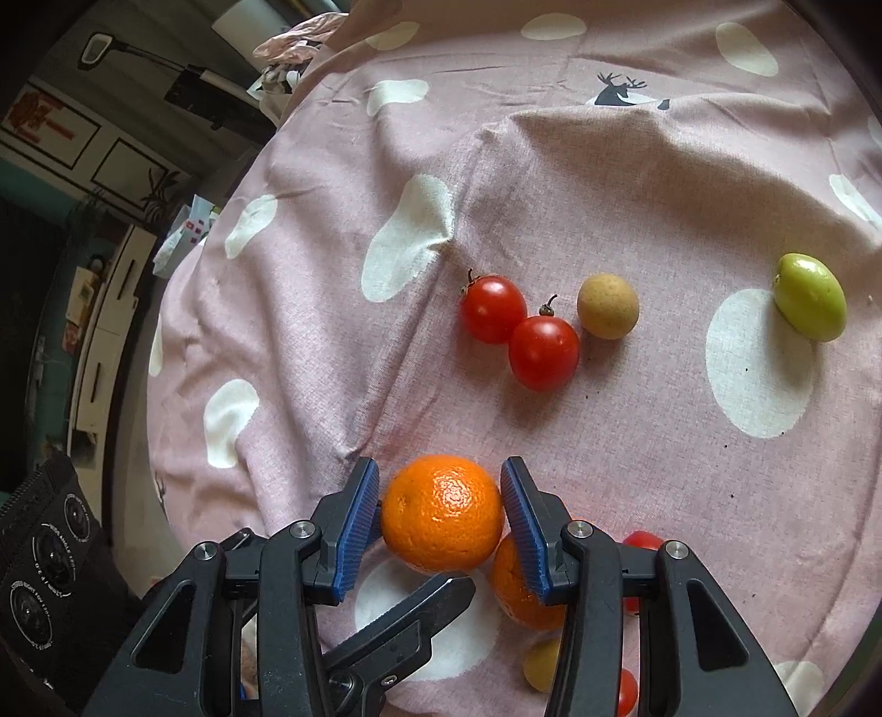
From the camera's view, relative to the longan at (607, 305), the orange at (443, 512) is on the left.
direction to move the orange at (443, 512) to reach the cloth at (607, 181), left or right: right
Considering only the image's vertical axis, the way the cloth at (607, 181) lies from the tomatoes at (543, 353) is up.
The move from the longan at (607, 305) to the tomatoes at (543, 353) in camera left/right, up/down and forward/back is 1.0 in left, 0.7 in down and 0.1 in forward.
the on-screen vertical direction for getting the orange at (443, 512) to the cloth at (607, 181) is up
